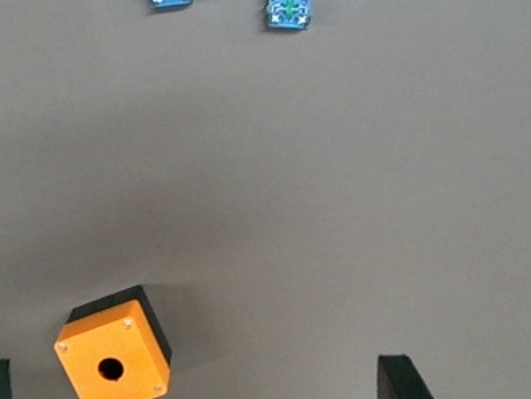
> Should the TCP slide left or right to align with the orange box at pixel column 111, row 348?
Pretty sure it's left.
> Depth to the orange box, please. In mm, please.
515 mm from the camera.
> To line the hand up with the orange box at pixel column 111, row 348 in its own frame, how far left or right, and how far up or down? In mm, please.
Move the gripper 89 mm left and 151 mm down.
